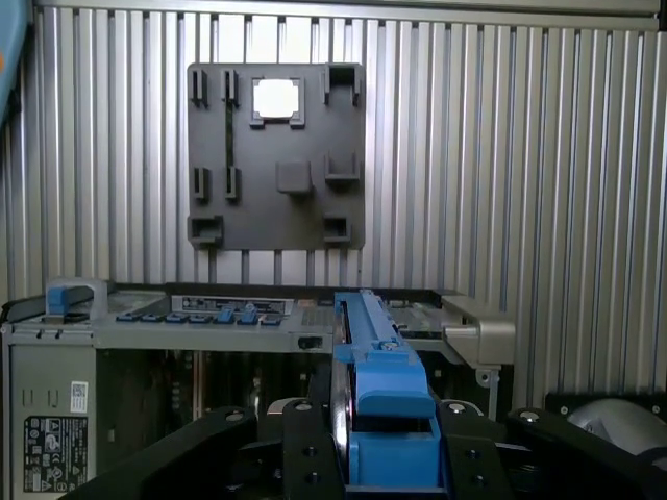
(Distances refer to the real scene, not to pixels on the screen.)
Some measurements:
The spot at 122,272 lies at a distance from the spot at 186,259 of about 8cm.
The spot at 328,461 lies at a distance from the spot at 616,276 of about 56cm.
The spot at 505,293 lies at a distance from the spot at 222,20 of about 47cm.
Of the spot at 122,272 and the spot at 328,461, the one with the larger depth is the spot at 122,272.
